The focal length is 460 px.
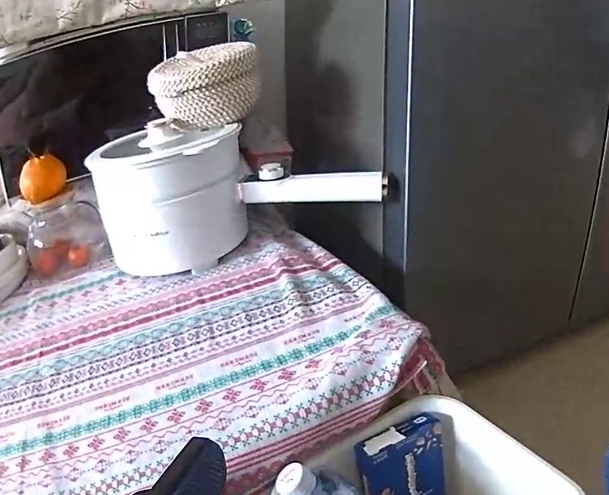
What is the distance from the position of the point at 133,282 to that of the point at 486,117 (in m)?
0.550

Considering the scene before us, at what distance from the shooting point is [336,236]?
910 millimetres

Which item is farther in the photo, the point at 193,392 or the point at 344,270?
the point at 344,270

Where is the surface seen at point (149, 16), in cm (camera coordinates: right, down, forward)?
(-28.4, -39.4, 69.5)

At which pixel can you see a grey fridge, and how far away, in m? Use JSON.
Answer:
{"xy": [519, 81], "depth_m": 0.584}

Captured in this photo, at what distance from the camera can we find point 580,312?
2.799ft

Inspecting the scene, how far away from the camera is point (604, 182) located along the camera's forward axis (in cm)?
72.3

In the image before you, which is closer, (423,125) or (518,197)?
(423,125)

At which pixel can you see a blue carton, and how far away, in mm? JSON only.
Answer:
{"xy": [406, 479], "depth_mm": 411}

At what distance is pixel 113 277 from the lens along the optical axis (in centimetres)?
66.3

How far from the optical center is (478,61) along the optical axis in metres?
0.555

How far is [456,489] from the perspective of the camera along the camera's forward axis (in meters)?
0.457

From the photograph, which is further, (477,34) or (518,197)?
(518,197)

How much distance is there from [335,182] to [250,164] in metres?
0.350

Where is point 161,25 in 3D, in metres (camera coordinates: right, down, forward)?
(-0.261, -0.376, 0.700)

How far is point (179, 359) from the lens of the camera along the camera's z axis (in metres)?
0.473

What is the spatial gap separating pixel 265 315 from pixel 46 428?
27.9cm

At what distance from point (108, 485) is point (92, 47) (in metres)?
0.662

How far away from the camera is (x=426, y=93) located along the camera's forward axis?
1.817 feet
